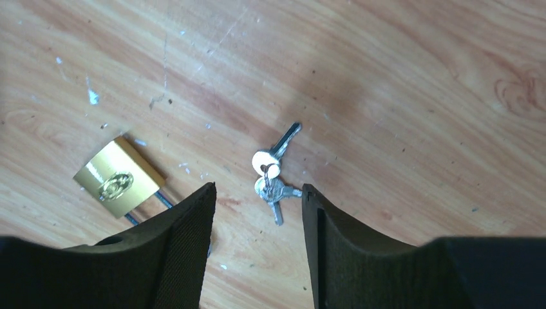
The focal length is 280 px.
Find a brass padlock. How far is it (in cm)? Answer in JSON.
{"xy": [118, 177], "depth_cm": 19.1}
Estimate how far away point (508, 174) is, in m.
0.159
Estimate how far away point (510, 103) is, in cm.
14.2
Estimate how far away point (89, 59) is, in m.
0.172
